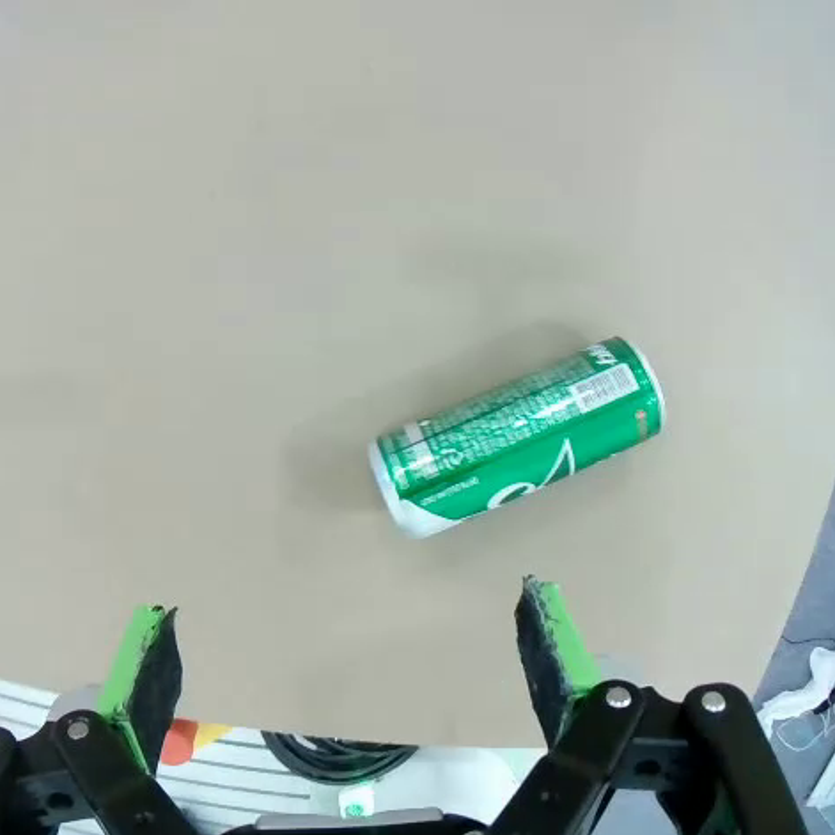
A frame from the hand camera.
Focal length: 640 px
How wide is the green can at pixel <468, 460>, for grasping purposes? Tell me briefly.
Somewhere near 2.0 in.
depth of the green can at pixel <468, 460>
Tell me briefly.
Roughly 10.8 in.
